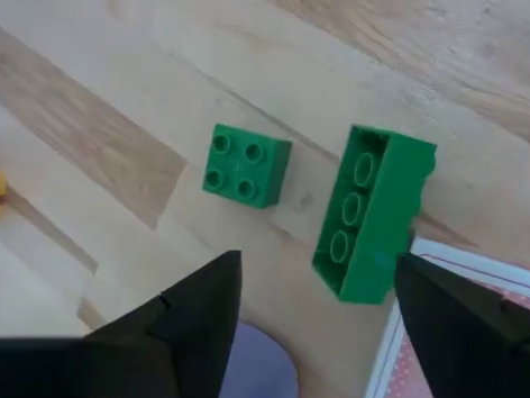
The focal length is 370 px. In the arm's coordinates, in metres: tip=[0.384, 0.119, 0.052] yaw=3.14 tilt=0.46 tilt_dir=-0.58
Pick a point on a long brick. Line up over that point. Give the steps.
Long brick: pixel (368, 214)
Spot straight below the gripper: (346, 242)
Offset right in the picture ≈ 0.010 m
Offset up in the picture ≈ 0.013 m
Picture right, in the arm's axes = (cos(yaw), sin(yaw)) = (cos(3.14), sin(3.14)) = (-1.000, 0.002)
Picture up, in the arm's axes = (-sin(yaw), cos(yaw)) = (-0.002, -1.000)
Move = offset right · picture right + offset up · picture up = 0.010 · (-1.000, 0.002) + 0.013 · (-0.002, -1.000) = (-0.010, -0.013) m
New position = tip + move = (0.384, 0.119) + (-0.010, -0.013) = (0.374, 0.106) m
Distance to move = √((-0.010)² + (-0.013)²) = 0.016 m
Already lined up (within 0.02 m)? 0.016 < 0.02, so yes
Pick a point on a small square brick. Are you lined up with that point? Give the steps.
Small square brick: pixel (248, 165)
Spot straight below the gripper: (346, 242)
Offset right in the picture ≈ -0.046 m
Offset up in the picture ≈ 0.029 m
Picture right, in the arm's axes = (cos(yaw), sin(yaw)) = (cos(3.14), sin(3.14)) = (-1.000, 0.002)
Picture up, in the arm's axes = (-sin(yaw), cos(yaw)) = (-0.002, -1.000)
Move = offset right · picture right + offset up · picture up = -0.046 · (-1.000, 0.002) + 0.029 · (-0.002, -1.000) = (0.046, -0.029) m
New position = tip + move = (0.384, 0.119) + (0.046, -0.029) = (0.430, 0.090) m
Distance to move = √(0.046² + (-0.029)²) = 0.054 m
Lined up (within 0.02 m)? 0.054 ≥ 0.02, so no
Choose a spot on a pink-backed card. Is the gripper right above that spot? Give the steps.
Pink-backed card: pixel (410, 372)
Spot straight below the gripper: (346, 242)
Offset right in the picture ≈ 0.025 m
Offset up in the picture ≈ -0.054 m
Picture right, in the arm's axes = (cos(yaw), sin(yaw)) = (cos(3.14), sin(3.14)) = (-1.000, 0.002)
Picture up, in the arm's axes = (-sin(yaw), cos(yaw)) = (-0.002, -1.000)
Move = offset right · picture right + offset up · picture up = 0.025 · (-1.000, 0.002) + (-0.054) · (-0.002, -1.000) = (-0.025, 0.054) m
New position = tip + move = (0.384, 0.119) + (-0.025, 0.054) = (0.359, 0.173) m
Distance to move = √((-0.025)² + 0.054²) = 0.060 m
Lined up (within 0.02 m)? 0.060 ≥ 0.02, so no
